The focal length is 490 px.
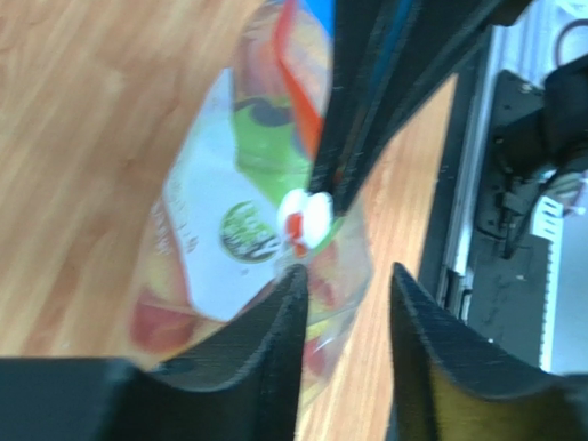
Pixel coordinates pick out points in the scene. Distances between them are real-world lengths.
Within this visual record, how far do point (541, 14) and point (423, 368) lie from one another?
650mm

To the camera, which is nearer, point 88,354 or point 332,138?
point 332,138

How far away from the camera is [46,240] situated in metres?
0.35

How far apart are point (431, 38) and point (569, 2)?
65.8cm

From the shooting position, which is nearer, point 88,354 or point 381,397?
point 88,354

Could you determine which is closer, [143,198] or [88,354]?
[88,354]

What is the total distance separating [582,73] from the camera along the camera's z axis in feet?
1.27

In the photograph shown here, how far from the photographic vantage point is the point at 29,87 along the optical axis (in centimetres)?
37.2

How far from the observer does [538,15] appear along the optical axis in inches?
23.13

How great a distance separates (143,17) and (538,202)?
40.5 cm

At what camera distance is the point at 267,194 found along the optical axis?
0.605ft

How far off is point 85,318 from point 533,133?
0.42 metres

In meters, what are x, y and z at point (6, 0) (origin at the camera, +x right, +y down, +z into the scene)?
(-0.207, -0.160, 0.380)

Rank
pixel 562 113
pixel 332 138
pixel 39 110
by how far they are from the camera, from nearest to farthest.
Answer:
1. pixel 332 138
2. pixel 39 110
3. pixel 562 113

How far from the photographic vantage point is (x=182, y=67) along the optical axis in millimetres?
414

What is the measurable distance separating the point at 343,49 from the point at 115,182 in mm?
293

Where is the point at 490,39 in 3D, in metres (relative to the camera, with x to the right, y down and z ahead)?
(0.233, -0.215, 0.556)

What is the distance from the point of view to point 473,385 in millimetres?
64

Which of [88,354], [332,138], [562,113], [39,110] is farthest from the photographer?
[562,113]

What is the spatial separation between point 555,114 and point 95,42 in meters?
0.38

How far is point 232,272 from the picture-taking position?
7.35 inches

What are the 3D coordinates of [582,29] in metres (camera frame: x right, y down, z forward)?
(0.390, -0.259, 0.617)

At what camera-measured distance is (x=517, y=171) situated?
19.29 inches
